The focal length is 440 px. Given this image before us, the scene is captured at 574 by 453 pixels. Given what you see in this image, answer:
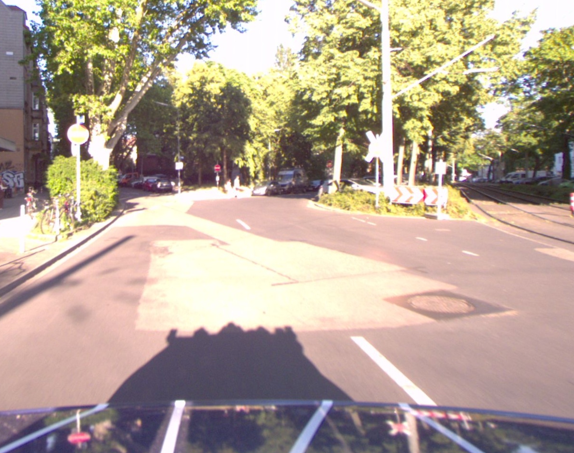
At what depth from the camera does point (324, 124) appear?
74.9 ft

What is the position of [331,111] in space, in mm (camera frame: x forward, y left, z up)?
(24376, -2155, 6275)

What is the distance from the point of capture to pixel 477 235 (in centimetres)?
1354

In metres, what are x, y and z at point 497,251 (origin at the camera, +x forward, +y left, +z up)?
(11.10, -4.37, -0.48)

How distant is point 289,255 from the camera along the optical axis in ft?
32.3

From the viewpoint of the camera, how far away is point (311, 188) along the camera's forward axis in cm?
5463

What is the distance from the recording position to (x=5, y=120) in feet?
117

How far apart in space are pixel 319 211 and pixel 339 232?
955 cm

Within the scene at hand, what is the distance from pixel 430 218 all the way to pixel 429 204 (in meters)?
0.67

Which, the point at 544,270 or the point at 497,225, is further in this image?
the point at 497,225

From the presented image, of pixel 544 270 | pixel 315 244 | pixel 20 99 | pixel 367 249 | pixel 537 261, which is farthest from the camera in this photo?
pixel 20 99

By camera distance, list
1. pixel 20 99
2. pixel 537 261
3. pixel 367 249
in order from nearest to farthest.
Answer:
pixel 537 261
pixel 367 249
pixel 20 99

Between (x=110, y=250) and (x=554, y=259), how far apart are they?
916 cm

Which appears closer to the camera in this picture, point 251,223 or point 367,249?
point 367,249

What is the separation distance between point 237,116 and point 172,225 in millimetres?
28653

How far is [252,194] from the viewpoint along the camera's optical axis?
41.2m

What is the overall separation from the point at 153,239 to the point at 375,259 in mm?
5646

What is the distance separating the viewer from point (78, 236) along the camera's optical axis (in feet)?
36.4

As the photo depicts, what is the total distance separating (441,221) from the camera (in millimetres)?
15981

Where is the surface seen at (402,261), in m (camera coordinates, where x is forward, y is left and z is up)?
(9.62, -2.13, -0.65)

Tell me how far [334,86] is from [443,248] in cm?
1324

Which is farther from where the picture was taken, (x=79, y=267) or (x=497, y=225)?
(x=497, y=225)

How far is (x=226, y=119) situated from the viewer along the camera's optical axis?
135 ft
